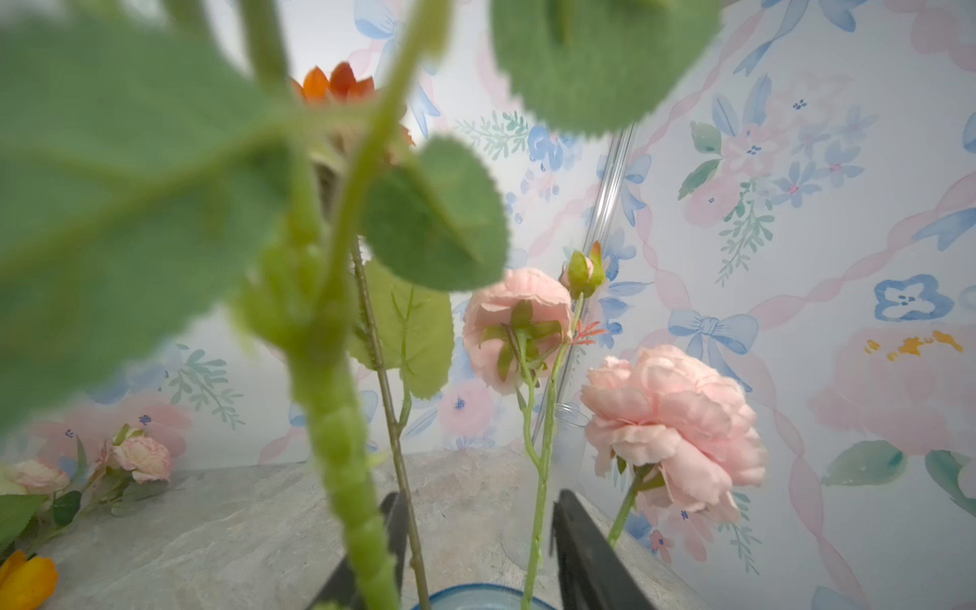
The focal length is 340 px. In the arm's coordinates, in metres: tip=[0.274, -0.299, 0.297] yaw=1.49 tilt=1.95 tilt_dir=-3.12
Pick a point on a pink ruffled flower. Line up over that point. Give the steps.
Pink ruffled flower: at (672, 414)
Spot straight below the gripper: below the image
Offset right in the image ≈ 0.076 m
Offset up in the image ≈ 0.045 m
Image right, in the arm's axes = (cos(yaw), sin(yaw)) = (cos(1.49), sin(1.49)) = (0.081, 0.997)
Image up, in the arm's axes = (-sin(yaw), cos(yaw)) = (-0.997, 0.081)
Move = offset right × image right + offset up × image up = 0.076 × (0.081, 0.997) + 0.045 × (-0.997, 0.081) = (-0.039, 0.079) m
New position = tip + move = (0.274, -0.299) + (-0.039, 0.079) = (0.235, -0.220) m
Distance to move = √((-0.039)² + 0.079²) = 0.088 m
Lined up before the move (within 0.02 m)? 0.088 ≥ 0.02, so no
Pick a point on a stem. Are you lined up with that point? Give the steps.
Stem: at (381, 367)
Spot straight below the gripper: below the image
Offset right in the image ≈ -0.049 m
Offset up in the image ≈ 0.067 m
Image right, in the arm's axes = (cos(yaw), sin(yaw)) = (cos(1.49), sin(1.49)) = (0.081, 0.997)
Image up, in the arm's axes = (-sin(yaw), cos(yaw)) = (-0.997, 0.081)
Move = offset right × image right + offset up × image up = -0.049 × (0.081, 0.997) + 0.067 × (-0.997, 0.081) = (-0.071, -0.043) m
New position = tip + move = (0.274, -0.299) + (-0.071, -0.043) = (0.203, -0.342) m
Distance to move = √((-0.071)² + (-0.043)²) = 0.083 m
Lined up (within 0.02 m)? 0.083 ≥ 0.02, so no
